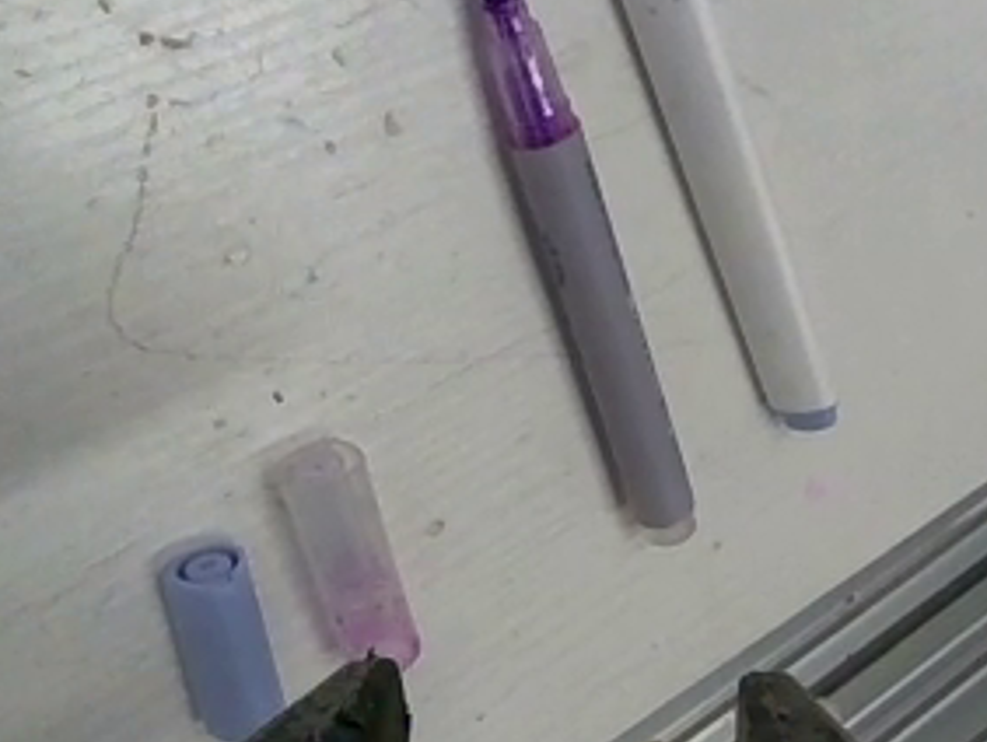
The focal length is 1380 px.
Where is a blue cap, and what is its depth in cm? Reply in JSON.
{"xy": [208, 593], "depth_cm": 19.5}
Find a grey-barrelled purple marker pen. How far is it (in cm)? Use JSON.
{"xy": [551, 162], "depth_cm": 19.8}
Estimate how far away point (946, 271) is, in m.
0.276
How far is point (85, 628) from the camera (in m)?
0.194
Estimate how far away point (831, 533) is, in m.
0.291
